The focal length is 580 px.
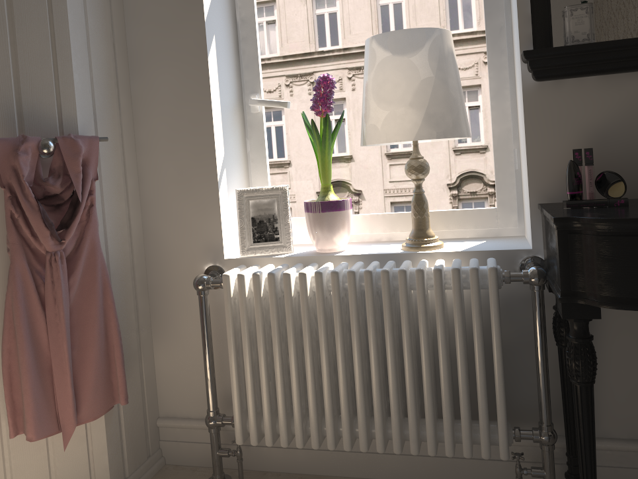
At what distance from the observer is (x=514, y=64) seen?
6.04 feet

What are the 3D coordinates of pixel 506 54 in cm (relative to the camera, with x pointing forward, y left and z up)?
(182, -60, 59)

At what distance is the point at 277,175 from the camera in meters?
2.09

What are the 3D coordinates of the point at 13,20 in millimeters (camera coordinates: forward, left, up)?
(1562, 842, 601)

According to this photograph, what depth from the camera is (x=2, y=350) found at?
1.58 m

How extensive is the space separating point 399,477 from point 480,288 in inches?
26.3

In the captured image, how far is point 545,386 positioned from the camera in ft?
5.26

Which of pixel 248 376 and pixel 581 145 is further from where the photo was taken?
pixel 248 376

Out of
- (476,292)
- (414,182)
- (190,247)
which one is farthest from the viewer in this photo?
(190,247)

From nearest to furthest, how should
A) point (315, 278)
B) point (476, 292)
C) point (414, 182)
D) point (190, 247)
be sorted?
1. point (476, 292)
2. point (315, 278)
3. point (414, 182)
4. point (190, 247)

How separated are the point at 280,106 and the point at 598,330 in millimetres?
1204

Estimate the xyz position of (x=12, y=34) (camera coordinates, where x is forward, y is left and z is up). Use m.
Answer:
(1.57, 0.85, 0.56)

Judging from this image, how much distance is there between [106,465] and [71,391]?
285mm

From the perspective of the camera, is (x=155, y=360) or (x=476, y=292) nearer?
(x=476, y=292)

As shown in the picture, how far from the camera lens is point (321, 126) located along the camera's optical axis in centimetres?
186

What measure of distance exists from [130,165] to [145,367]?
0.67m

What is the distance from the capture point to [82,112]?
5.52 feet

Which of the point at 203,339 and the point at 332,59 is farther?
the point at 332,59

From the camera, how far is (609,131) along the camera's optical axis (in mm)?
1559

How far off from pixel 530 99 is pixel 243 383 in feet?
3.89

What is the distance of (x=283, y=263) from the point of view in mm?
1865

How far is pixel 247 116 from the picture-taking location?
208 centimetres

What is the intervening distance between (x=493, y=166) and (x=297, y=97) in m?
0.71
